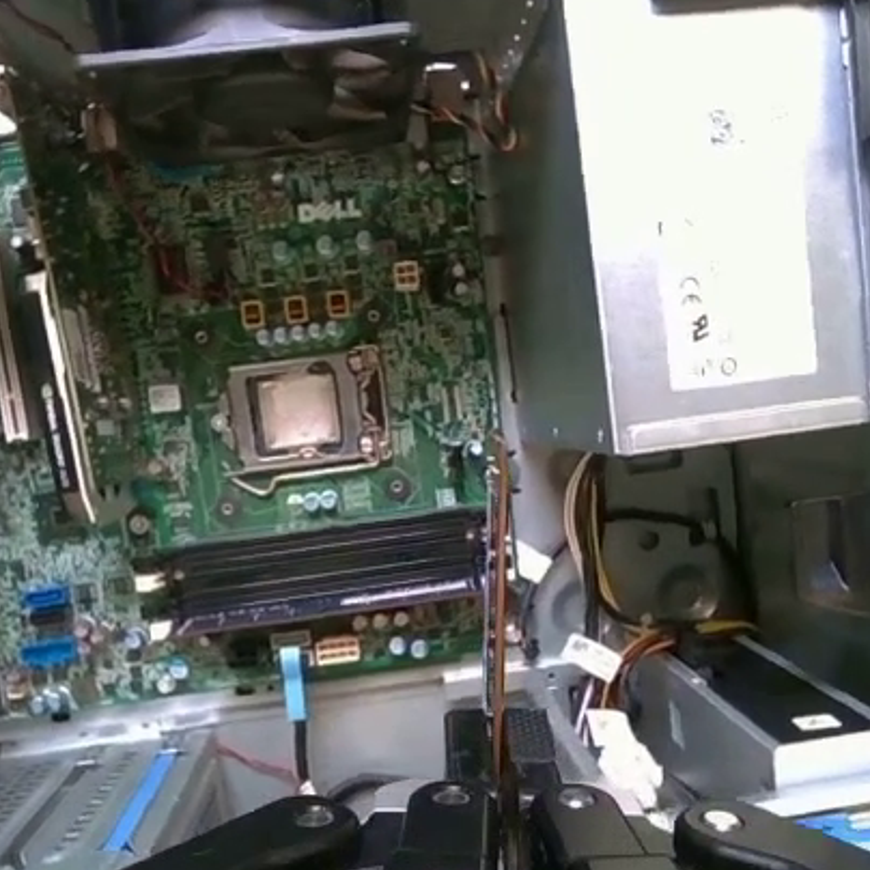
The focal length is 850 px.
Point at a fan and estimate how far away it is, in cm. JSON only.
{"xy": [214, 72], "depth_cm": 24.0}
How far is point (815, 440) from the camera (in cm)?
30.0
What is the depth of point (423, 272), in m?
0.37
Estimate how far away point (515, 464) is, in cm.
39.0
